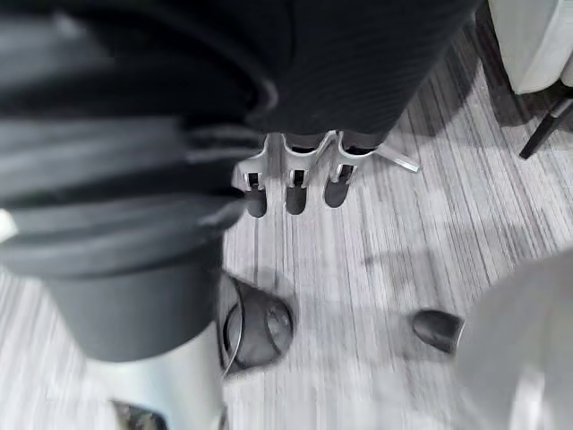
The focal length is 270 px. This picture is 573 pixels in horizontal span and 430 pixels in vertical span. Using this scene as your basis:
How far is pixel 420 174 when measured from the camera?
2.005ft

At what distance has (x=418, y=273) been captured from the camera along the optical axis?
0.56 m

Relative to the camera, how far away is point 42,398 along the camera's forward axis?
0.86 meters

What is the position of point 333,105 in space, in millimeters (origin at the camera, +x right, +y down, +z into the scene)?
(14, -31, 70)

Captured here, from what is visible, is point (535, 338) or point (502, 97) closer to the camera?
point (535, 338)

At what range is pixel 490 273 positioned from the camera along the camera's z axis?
0.51 meters

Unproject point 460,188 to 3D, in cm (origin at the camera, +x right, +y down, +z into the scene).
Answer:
(38.9, -8.0, 57.4)

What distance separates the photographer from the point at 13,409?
916 mm

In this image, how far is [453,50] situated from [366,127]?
2.686 ft

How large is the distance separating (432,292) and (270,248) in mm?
368

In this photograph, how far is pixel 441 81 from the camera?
656mm

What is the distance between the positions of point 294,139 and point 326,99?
45mm

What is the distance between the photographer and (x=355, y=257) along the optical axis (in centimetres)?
60.6

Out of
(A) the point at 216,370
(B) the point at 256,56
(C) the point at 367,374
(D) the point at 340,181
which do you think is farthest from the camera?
(C) the point at 367,374

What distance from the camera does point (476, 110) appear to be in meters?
0.61

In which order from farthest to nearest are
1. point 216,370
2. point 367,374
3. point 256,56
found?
1. point 367,374
2. point 216,370
3. point 256,56

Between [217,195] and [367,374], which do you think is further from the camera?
[367,374]

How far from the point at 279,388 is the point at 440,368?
32.1 centimetres

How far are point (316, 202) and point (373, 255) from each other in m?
0.19

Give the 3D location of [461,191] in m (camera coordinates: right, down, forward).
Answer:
(0.389, -0.074, 0.572)

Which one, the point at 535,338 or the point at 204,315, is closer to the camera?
the point at 204,315

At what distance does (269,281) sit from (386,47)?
637 millimetres

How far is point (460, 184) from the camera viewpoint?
576mm
